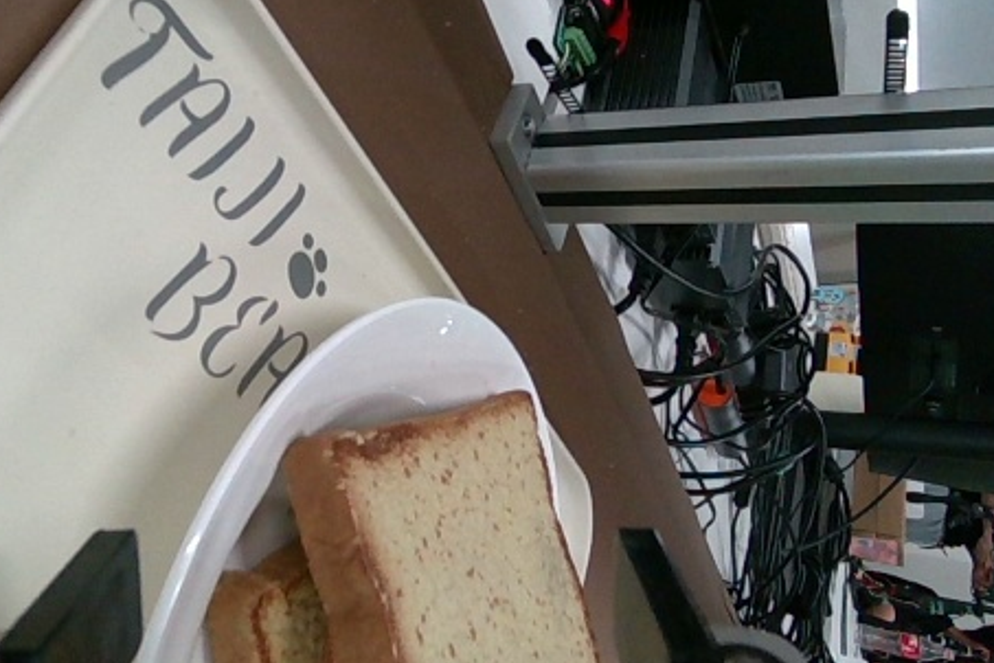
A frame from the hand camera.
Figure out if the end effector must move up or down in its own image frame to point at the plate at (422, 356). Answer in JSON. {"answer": "up"}
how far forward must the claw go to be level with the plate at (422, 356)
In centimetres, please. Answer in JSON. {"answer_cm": 10.2}
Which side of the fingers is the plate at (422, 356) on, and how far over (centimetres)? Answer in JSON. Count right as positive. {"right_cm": 0.7}
